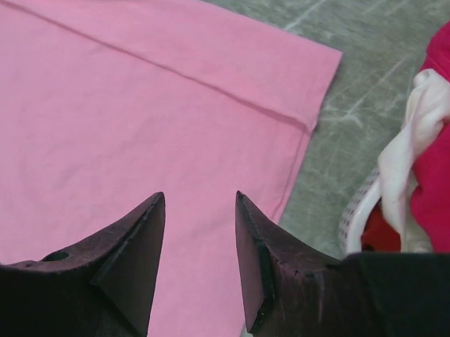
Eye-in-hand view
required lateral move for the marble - right
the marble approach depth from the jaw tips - 27.0 centimeters
